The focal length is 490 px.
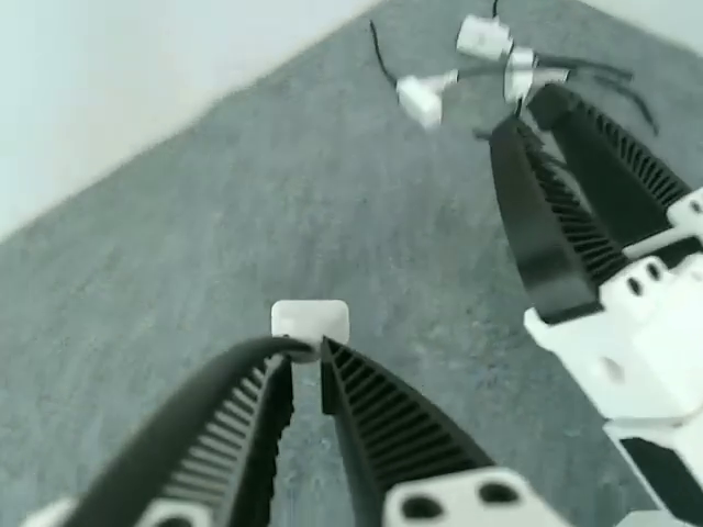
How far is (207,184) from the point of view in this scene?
1.458 feet

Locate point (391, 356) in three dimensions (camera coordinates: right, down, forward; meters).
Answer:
(0.031, 0.066, 0.358)

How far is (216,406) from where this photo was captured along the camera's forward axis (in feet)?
0.316

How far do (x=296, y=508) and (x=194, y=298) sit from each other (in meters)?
0.171

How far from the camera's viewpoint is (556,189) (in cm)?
14.8

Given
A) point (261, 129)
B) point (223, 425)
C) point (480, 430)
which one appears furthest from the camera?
point (261, 129)

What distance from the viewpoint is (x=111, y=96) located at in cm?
44.6

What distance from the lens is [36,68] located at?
38.4 cm

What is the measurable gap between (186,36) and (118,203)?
0.164 meters

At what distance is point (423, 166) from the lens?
16.84 inches

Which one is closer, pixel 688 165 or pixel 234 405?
pixel 234 405

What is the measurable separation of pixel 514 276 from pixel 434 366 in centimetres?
9.3

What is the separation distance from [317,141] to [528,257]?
1.104ft

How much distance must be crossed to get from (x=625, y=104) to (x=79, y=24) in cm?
45.4

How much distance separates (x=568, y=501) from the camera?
12.32 inches

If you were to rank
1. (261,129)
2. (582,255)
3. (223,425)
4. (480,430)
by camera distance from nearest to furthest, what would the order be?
(223,425), (582,255), (480,430), (261,129)

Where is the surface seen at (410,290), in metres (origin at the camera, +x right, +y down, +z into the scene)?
(0.047, 0.019, 0.379)

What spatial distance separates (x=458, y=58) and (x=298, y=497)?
40.8 cm

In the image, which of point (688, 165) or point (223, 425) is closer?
point (223, 425)

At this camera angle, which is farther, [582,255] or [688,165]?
[688,165]

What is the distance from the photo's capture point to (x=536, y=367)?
34.7 centimetres

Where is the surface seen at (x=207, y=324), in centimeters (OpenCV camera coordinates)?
(-10.8, 4.5, 37.9)

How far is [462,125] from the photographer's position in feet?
1.449
